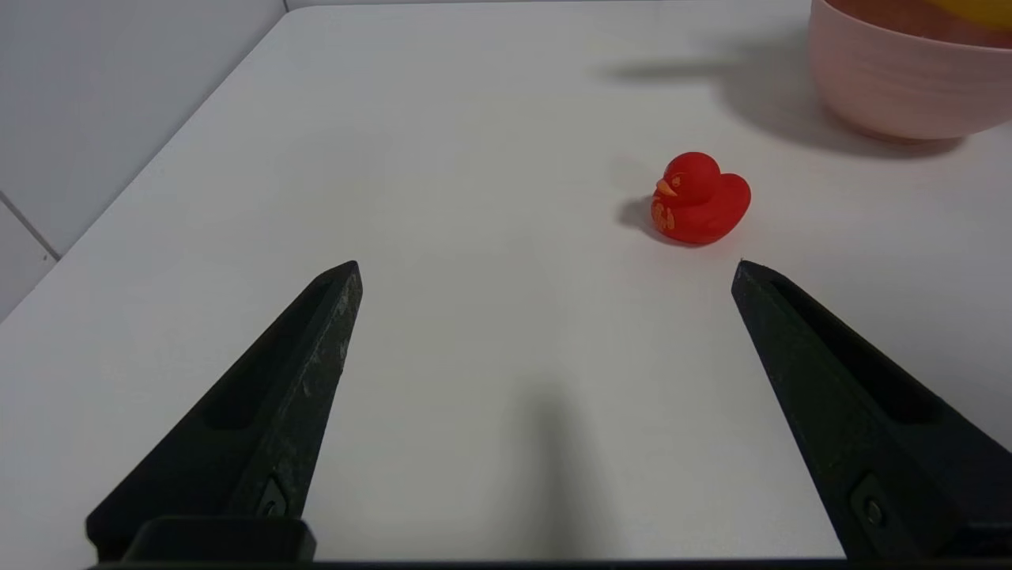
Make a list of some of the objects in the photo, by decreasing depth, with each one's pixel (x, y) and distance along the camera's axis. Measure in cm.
- pink bowl: [883, 82]; 28.2 cm
- red rubber duck: [694, 203]; 24.7 cm

